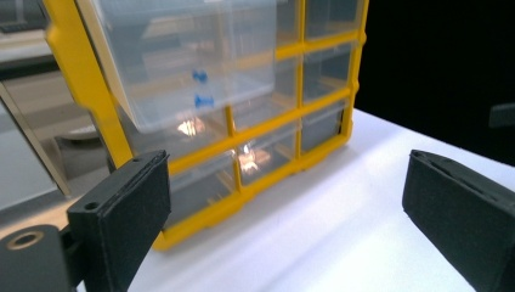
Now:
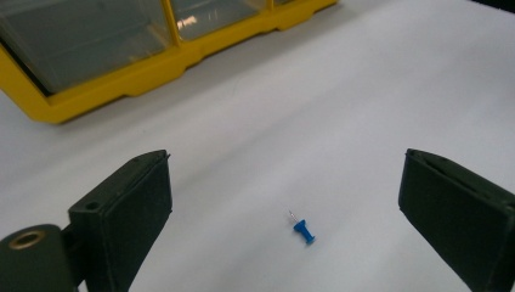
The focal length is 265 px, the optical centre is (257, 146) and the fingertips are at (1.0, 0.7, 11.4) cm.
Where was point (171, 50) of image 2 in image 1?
[235, 194]
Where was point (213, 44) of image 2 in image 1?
[261, 187]
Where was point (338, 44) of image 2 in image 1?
[347, 181]
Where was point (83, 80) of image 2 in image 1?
[182, 219]
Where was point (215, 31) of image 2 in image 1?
[262, 177]
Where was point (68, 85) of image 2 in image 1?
[172, 224]
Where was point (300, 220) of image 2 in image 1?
out of view
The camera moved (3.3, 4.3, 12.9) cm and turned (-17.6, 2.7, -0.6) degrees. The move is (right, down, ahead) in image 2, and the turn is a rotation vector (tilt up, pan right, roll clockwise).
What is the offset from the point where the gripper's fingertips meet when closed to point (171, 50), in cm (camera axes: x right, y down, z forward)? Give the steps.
Same point in image 1: (235, 194)
Lens distortion: small
Without the rotation = (235, 194) rotated by (17.6, -2.7, 0.6) degrees = (222, 112)
Parallax in y = 112 - 50 = 62 px
Pixels from centre = 112 - 146 = -34 px
Depth = (focal length × move down - pixels from centre × move ahead) / parallax = (265 × 4.3 - (-34) × 12.9) / 62 = (1139.5 - (-438.6)) / 62 = 1578.1 / 62 = 25.5 cm
Right of the camera = (x - centre x) × depth / focal length = (171 - 257) × 25.5 / 265 = -8.3 cm
Down from the camera = (y - centre y) × depth / focal length = (50 - 146) × 25.5 / 265 = -9.2 cm
Offset = (right, down, depth) - fingertips = (-8.3, -9.2, 25.5) - (1.0, 0.7, 11.4) = (-9.3, -9.9, 14.1) cm
Between the fingers? no
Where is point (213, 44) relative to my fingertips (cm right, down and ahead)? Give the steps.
Same point in image 1: (261, 187)
Lens distortion: small
Without the rotation = (261, 187) rotated by (17.6, -2.7, 0.6) degrees = (248, 105)
Parallax in y = 105 - 44 = 61 px
Pixels from centre = 105 - 146 = -41 px
Depth = (focal length × move down - pixels from centre × move ahead) / parallax = (265 × 4.3 - (-41) × 12.9) / 61 = (1139.5 - (-528.9)) / 61 = 1668.4 / 61 = 27.4 cm
Right of the camera = (x - centre x) × depth / focal length = (213 - 257) × 27.4 / 265 = -4.5 cm
Down from the camera = (y - centre y) × depth / focal length = (44 - 146) × 27.4 / 265 = -10.5 cm
Offset = (right, down, depth) - fingertips = (-4.5, -10.5, 27.4) - (1.0, 0.7, 11.4) = (-5.5, -11.2, 16.0) cm
Between the fingers? no
